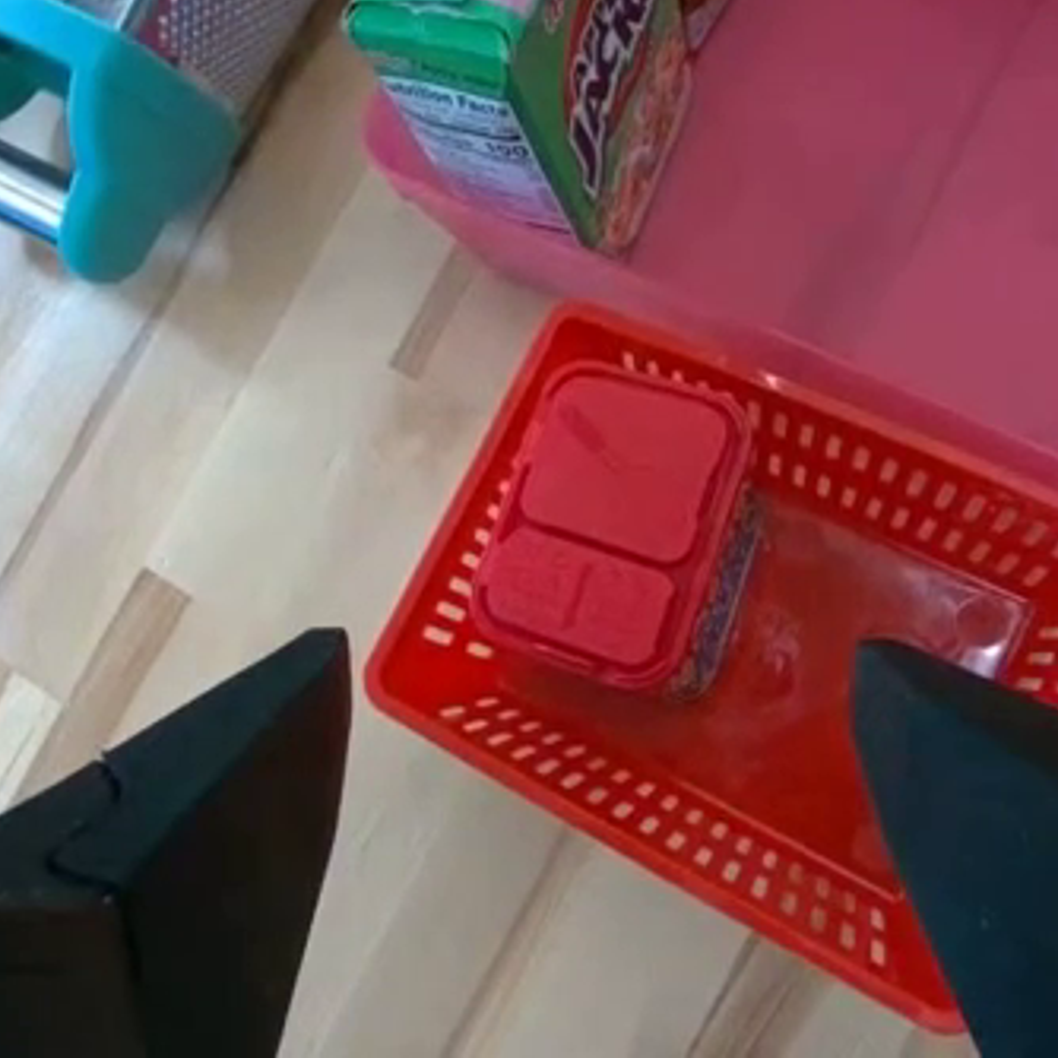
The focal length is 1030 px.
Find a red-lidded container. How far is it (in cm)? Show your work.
Pixel: (603, 578)
Endpoints: (578, 672), (674, 383)
Apparent span = √((674 − 578)² + (672 − 383)²) = 305 px
Physical span ≈ 6.4 cm
Distance from the camera = focal length × physical span ÷ apparent span = 1030 × 6.4 ÷ 305 = 21.6 cm
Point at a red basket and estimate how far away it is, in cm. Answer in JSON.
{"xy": [714, 787], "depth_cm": 27.8}
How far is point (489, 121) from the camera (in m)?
0.23
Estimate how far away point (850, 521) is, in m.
0.28
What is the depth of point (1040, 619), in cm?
25.5
